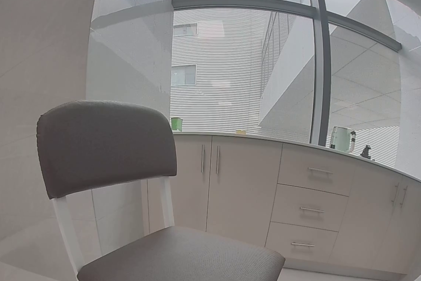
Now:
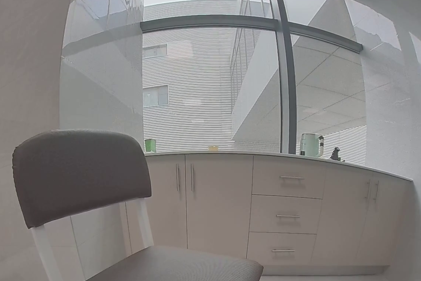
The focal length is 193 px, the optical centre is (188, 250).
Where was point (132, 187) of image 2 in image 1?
[157, 164]
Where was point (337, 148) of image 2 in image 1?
[368, 146]
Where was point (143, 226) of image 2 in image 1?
[165, 206]
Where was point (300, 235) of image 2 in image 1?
[321, 230]
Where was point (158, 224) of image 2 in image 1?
[179, 204]
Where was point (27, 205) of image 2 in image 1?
[49, 175]
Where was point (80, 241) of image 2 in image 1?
[99, 215]
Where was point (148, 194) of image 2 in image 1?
[173, 172]
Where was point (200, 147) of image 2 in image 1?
[227, 130]
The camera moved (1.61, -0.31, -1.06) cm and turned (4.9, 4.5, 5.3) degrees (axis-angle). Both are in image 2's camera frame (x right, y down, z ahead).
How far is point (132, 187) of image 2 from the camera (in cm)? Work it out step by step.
Same point in image 1: (157, 164)
Lens distortion: too large to triangulate
Depth: about 54.4 cm
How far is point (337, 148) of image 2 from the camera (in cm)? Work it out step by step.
Same point in image 1: (368, 146)
Lens distortion: too large to triangulate
Depth: about 118.0 cm
